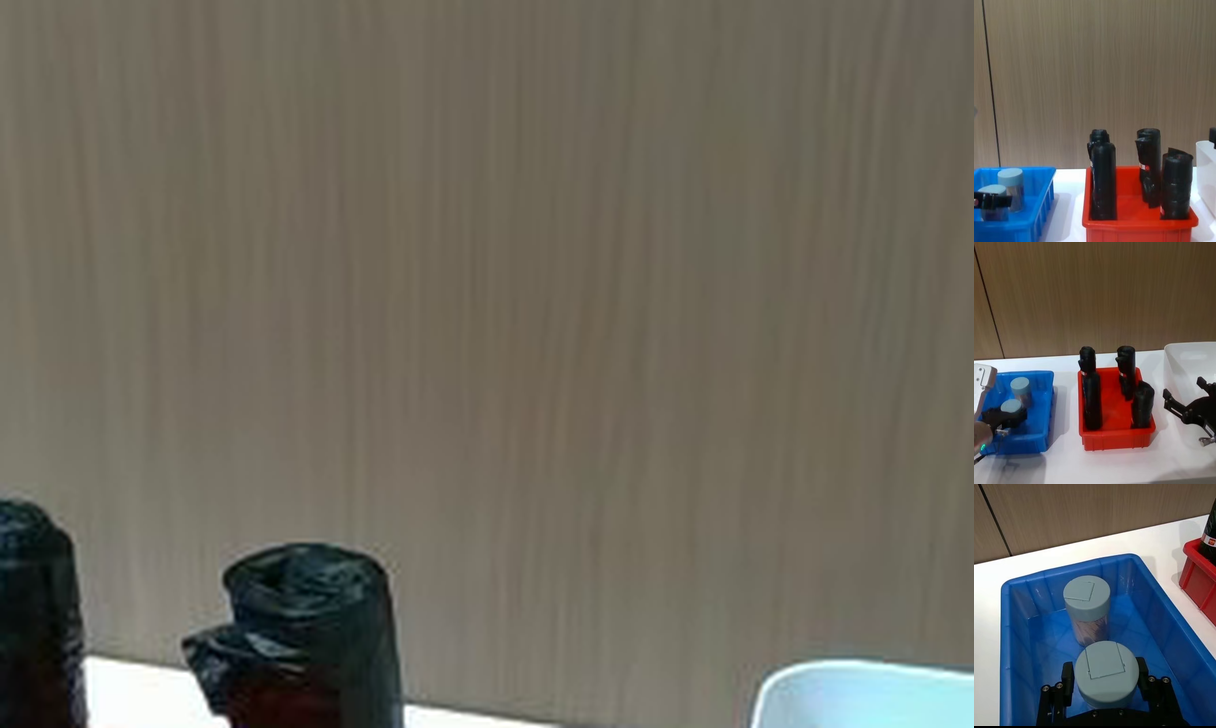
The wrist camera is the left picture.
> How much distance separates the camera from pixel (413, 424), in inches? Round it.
24
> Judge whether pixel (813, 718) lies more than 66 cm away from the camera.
No
